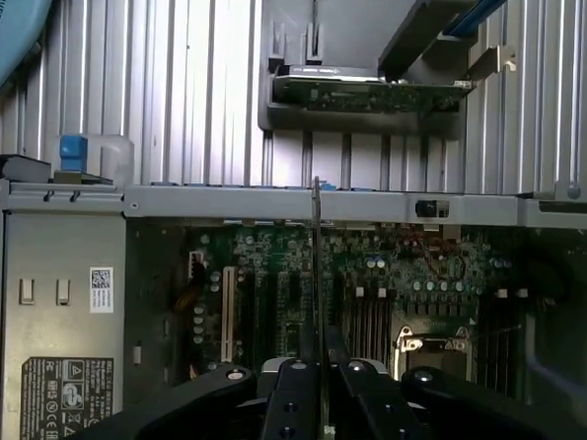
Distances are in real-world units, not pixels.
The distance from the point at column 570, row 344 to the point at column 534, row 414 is 30.9cm.
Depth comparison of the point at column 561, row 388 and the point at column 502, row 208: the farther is the point at column 561, row 388.
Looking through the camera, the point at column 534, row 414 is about 8.4cm away.
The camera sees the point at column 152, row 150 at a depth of 37.7cm.
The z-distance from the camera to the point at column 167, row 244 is 29.9cm.
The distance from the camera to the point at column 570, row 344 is 32.6cm.
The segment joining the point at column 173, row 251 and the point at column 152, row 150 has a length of 11.6cm.
